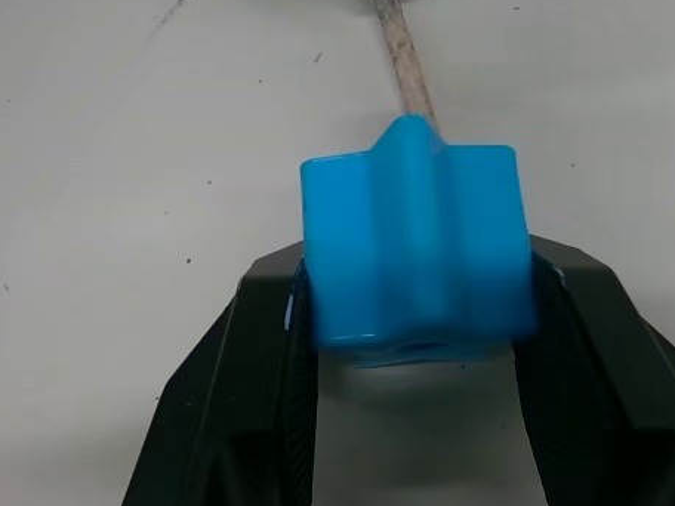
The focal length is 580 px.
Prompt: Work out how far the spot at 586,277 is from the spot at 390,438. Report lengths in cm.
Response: Straight line: 3.9 centimetres.

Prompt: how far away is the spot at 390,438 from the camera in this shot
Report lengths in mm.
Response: 90 millimetres.

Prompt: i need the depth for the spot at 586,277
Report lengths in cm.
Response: The camera is 7.2 centimetres from the spot at 586,277.

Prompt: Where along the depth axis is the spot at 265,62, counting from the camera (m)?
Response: Depth: 0.114 metres.

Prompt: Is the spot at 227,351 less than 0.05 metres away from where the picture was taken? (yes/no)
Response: no

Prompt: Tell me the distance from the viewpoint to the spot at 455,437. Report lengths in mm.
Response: Approximately 88 millimetres.

